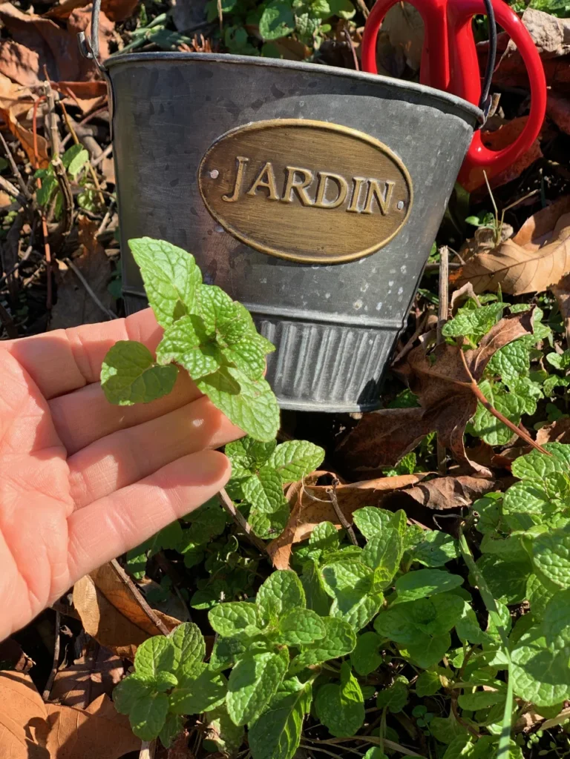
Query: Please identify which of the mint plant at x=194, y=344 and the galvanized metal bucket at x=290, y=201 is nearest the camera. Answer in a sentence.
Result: From the camera's viewpoint, the closer of the mint plant at x=194, y=344 and the galvanized metal bucket at x=290, y=201 is the mint plant.
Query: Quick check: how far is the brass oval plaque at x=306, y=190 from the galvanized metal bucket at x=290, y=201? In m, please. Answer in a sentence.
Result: Taking depth into account, the brass oval plaque at x=306, y=190 and the galvanized metal bucket at x=290, y=201 are 0.008 m apart.
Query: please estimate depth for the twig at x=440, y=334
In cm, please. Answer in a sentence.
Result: The twig at x=440, y=334 appears at a camera distance of 41.4 cm.
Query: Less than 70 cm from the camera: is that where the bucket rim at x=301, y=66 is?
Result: yes
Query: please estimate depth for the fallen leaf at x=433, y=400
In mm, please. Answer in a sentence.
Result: The fallen leaf at x=433, y=400 has a depth from the camera of 411 mm.
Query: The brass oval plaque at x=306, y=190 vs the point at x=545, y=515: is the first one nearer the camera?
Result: no
